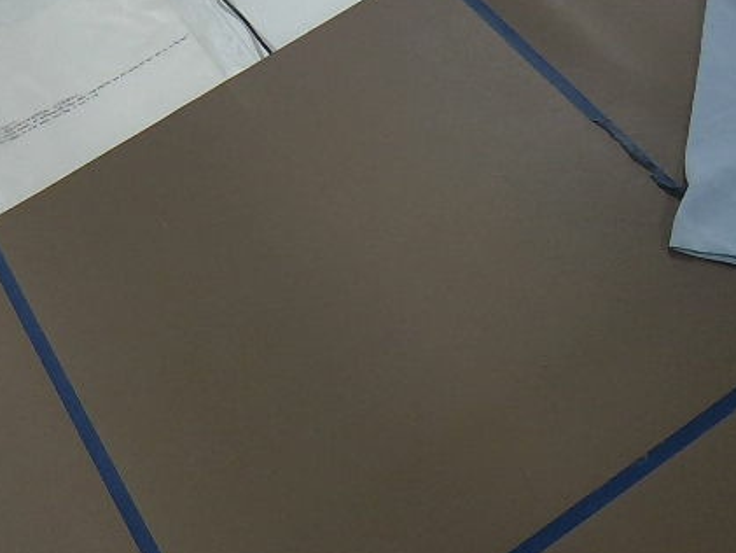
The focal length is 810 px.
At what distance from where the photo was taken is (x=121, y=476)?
0.49 meters

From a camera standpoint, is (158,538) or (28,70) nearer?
(158,538)

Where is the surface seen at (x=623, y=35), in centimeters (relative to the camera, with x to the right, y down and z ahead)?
(18.6, -17.4, 60.9)

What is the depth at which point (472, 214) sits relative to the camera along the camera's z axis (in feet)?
1.82

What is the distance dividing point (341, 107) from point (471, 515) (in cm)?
30.9

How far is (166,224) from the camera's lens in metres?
0.57

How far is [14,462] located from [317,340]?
20.6 centimetres

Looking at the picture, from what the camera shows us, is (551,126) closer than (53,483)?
No

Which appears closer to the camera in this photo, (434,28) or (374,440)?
(374,440)

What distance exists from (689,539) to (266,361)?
270mm

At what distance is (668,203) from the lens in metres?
0.54

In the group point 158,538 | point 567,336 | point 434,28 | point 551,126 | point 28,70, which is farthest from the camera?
point 28,70

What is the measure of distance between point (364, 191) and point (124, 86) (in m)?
0.33

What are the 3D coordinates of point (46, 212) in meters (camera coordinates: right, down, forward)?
(-0.233, -0.046, 0.590)

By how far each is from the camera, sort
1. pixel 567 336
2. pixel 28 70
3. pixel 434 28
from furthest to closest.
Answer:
pixel 28 70 > pixel 434 28 > pixel 567 336

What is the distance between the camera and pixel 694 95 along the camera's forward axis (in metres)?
0.58

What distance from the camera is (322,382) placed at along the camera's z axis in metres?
0.51

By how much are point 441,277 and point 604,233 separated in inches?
4.32

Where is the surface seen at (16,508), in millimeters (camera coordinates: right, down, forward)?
(-217, 143, 490)

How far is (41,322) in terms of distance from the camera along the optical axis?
54.9 centimetres

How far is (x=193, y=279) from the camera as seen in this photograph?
1.813 ft

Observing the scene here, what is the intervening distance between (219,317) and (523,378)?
7.92 inches

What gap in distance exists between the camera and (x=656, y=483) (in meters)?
0.46
